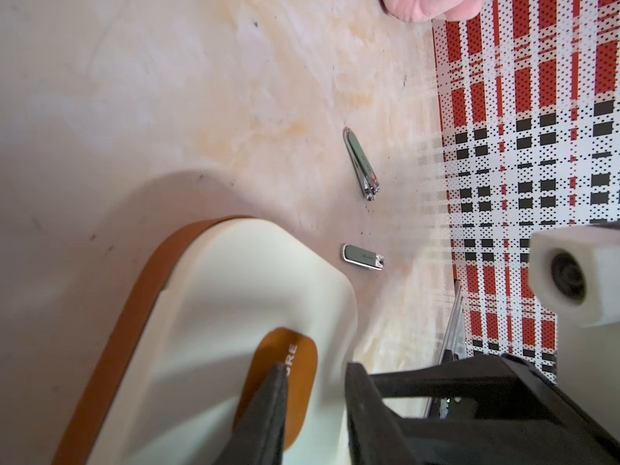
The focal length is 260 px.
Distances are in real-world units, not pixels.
### What is the distance between the spot at pixel 13,78 and the spot at pixel 289,24, measured point to point?
About 123 mm apart.

### What is the distance between the spot at pixel 254,162 and the spot at pixel 86,331, measured point to point?
About 81 mm apart.

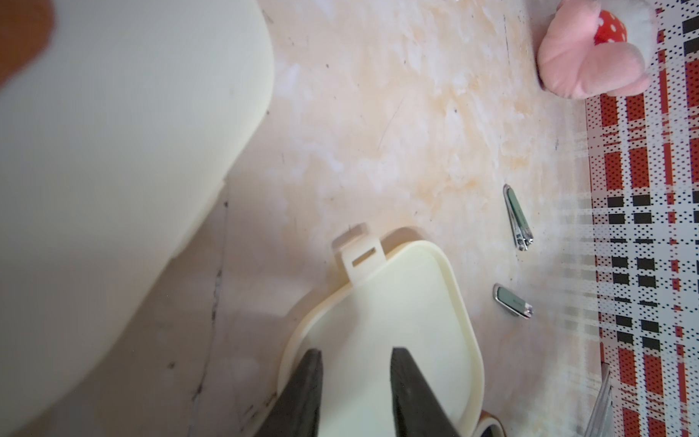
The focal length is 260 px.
### What is the distance between the spot at pixel 336,143 and the spot at pixel 344,210, measured point to point?
About 27 mm apart.

### What is the distance between the spot at pixel 649,228 and the spot at pixel 420,356, measured point to point?
About 581 mm apart.

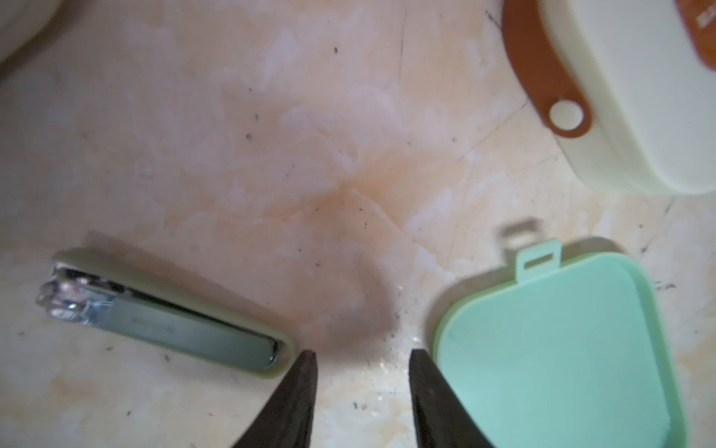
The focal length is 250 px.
### What is the distance between the spot at pixel 82,381 and the spot at pixel 393,279, measured point to point?
About 124 mm apart.

### What is the distance between the spot at pixel 166,17 and the spot at pixel 396,256, measured point to point?
About 116 mm apart.

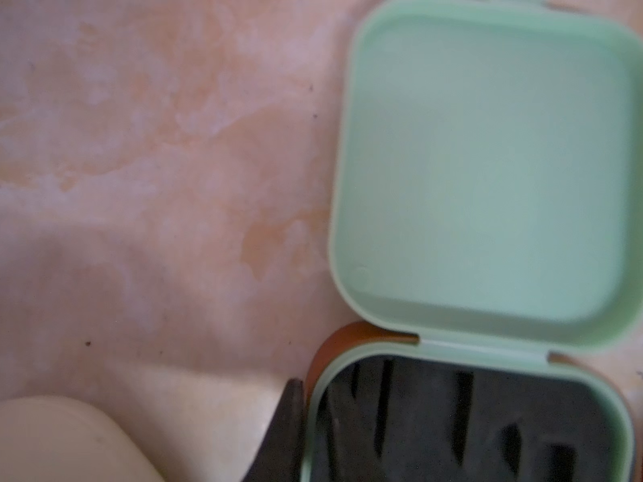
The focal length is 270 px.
### What is the distance between the spot at pixel 508,95 and the spot at pixel 586,282, measured point to point?
About 63 mm apart.

### What is the distance between the spot at pixel 295,321 and the spot at pixel 517,287, measured point to point?
About 76 mm apart.

